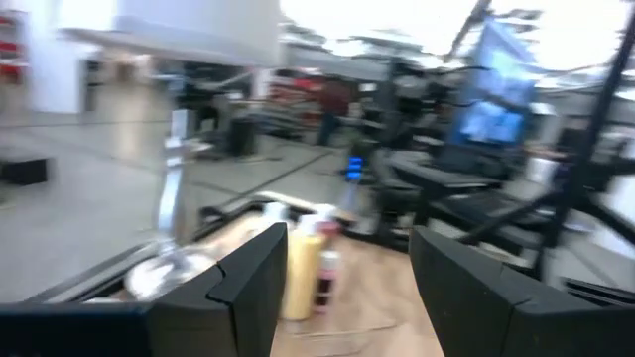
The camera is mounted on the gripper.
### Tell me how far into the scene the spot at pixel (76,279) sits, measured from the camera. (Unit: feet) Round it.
approximately 6 feet

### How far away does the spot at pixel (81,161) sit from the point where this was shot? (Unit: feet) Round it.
approximately 12 feet

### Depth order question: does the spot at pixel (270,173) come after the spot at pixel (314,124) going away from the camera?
nope

